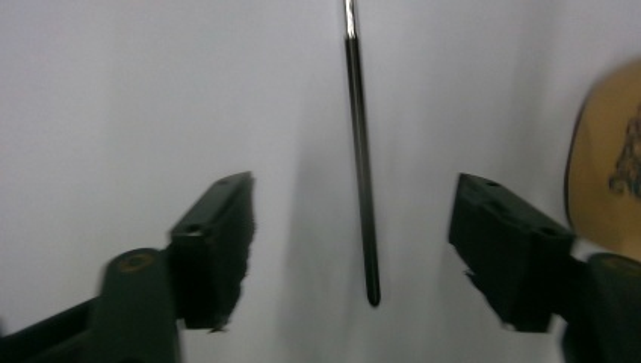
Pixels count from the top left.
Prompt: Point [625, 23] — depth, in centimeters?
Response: 13.9

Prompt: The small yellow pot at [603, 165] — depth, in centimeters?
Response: 12.1

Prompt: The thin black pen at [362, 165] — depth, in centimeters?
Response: 14.2

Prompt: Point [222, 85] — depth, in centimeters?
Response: 14.0

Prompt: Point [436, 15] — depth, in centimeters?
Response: 13.9

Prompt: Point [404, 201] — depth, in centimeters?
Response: 14.4

